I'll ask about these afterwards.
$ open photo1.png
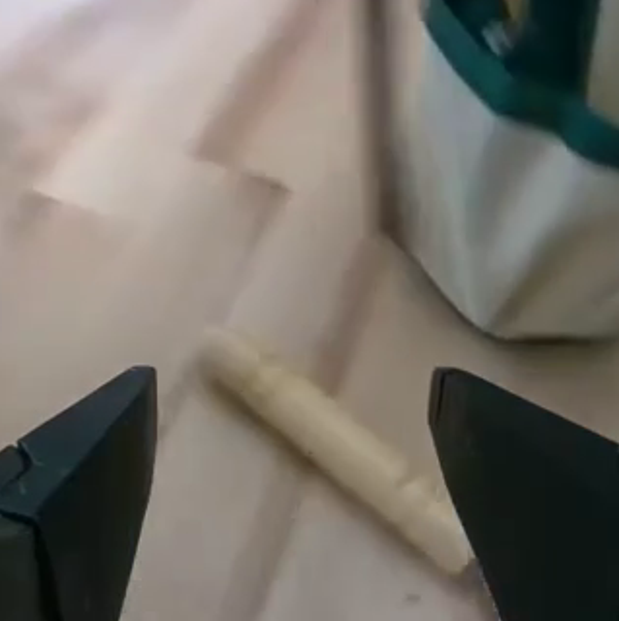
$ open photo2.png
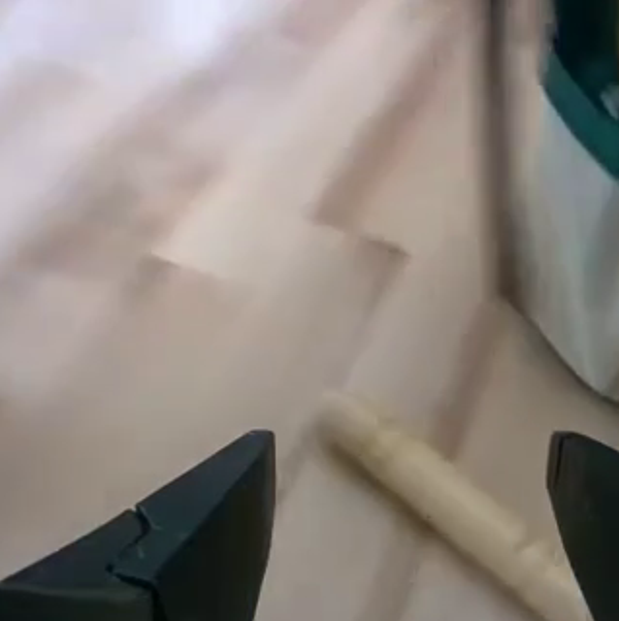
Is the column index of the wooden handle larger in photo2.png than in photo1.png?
yes
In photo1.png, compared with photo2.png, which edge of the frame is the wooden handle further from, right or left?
right
